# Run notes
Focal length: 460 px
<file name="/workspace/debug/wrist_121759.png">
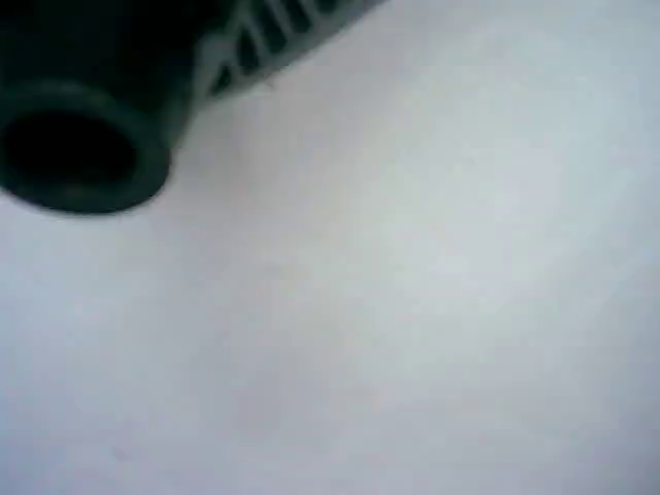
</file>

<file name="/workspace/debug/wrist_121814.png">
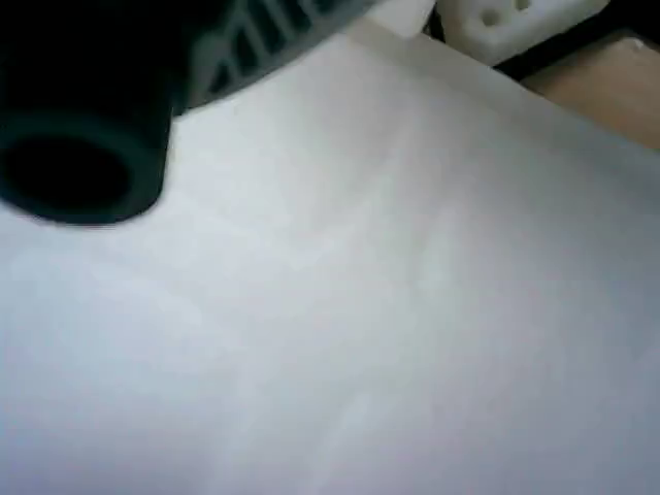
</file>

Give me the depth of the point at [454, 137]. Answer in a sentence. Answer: Along the camera's viewing axis, the point at [454, 137] is 20.0 centimetres out.
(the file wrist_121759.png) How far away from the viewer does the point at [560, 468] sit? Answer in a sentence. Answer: The point at [560, 468] appears at a camera distance of 21.1 centimetres.
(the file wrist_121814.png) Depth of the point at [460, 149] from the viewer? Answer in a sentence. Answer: Judging by eye, the point at [460, 149] is 20.1 centimetres from the camera.
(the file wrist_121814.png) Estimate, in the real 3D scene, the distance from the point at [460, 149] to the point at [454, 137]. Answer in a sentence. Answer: A straight line from the point at [460, 149] to the point at [454, 137] would be 0.6 centimetres long.
